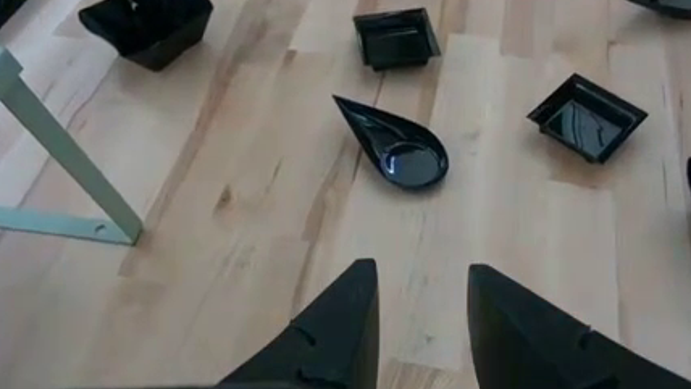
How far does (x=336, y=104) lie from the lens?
15.98 inches

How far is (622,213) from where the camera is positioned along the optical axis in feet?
1.078

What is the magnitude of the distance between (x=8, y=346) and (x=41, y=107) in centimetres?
15.4

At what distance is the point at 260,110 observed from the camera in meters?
0.409

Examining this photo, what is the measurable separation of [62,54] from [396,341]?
1.260 feet

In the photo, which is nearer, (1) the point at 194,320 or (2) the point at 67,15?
(1) the point at 194,320

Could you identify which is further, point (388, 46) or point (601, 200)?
point (388, 46)

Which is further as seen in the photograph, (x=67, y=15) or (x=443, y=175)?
(x=67, y=15)

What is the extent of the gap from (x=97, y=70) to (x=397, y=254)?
306 mm

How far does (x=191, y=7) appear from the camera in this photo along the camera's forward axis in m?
0.444

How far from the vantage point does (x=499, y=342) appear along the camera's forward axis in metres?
0.082

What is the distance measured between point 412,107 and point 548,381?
34.5 centimetres

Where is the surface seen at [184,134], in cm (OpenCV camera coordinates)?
(-12.0, -4.5, 40.1)

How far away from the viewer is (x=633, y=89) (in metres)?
0.389

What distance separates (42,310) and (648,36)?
0.492 meters

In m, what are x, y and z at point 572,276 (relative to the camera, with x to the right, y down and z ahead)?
(0.138, 0.050, 0.308)

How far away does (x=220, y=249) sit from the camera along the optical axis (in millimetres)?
342

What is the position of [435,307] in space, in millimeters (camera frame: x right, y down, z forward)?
(53, 67, 306)

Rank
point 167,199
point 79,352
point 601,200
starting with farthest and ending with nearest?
point 167,199 > point 601,200 > point 79,352

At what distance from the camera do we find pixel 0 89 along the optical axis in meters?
0.231

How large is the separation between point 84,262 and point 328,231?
15.8 centimetres

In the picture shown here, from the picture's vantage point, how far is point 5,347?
0.318m

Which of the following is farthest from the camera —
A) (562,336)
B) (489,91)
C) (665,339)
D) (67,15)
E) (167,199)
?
(67,15)
